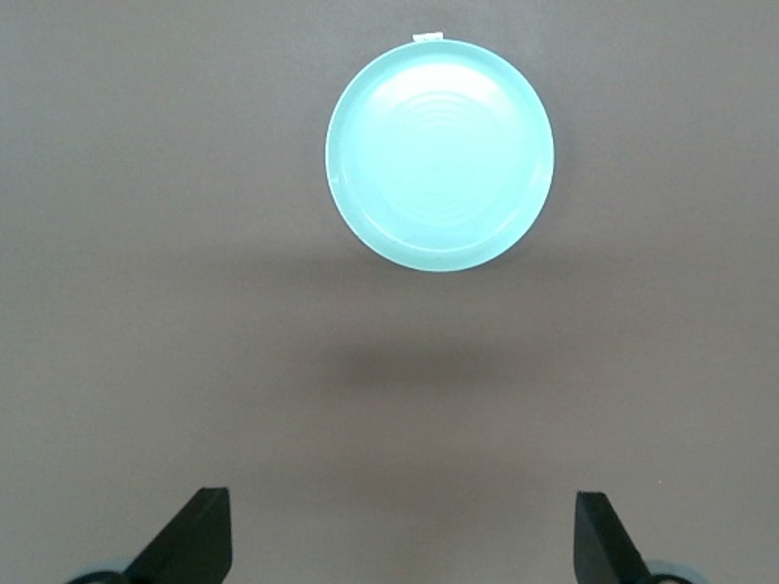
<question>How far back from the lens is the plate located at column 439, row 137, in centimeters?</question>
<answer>Estimated at 48.2 centimeters.</answer>
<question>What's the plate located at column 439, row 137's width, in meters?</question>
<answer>It's about 0.185 meters across.</answer>
